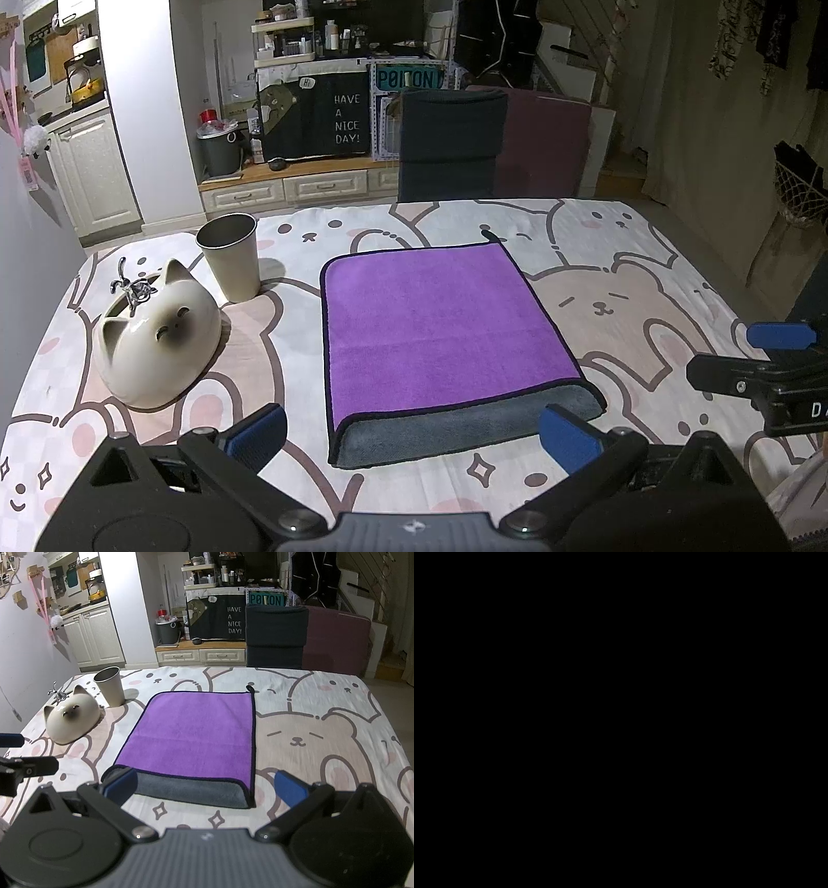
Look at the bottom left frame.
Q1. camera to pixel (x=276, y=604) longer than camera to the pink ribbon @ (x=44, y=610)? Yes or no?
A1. yes

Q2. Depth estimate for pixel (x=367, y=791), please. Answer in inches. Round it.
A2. 3 inches

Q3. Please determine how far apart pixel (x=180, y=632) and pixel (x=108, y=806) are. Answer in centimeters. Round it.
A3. 248 centimeters

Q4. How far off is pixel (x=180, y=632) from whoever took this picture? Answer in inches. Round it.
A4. 91 inches

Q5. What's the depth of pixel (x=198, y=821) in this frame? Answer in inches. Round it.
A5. 13 inches

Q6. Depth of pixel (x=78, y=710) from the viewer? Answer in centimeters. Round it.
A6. 49 centimeters

